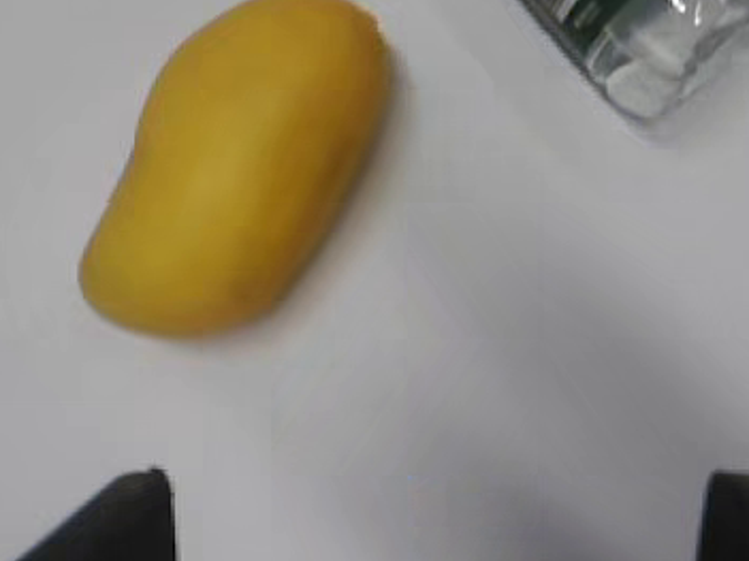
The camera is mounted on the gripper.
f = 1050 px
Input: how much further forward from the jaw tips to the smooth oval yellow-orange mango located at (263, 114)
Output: 189 mm ahead.
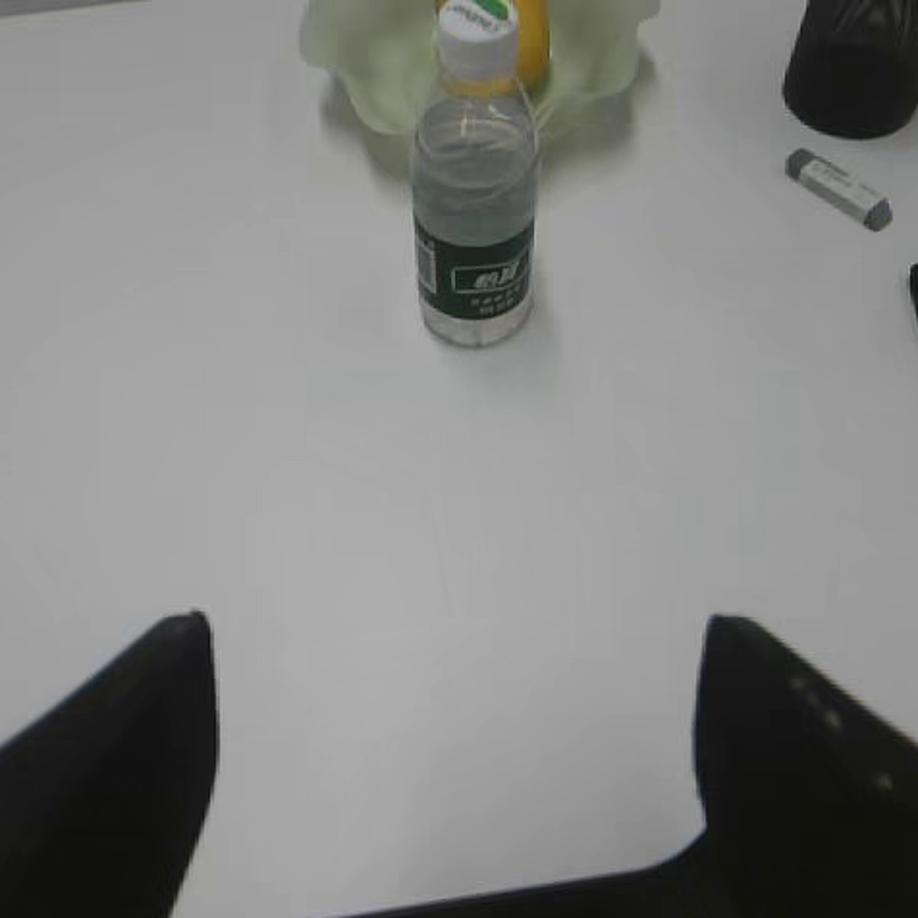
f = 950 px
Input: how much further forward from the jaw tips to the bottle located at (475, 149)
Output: 308 mm ahead.
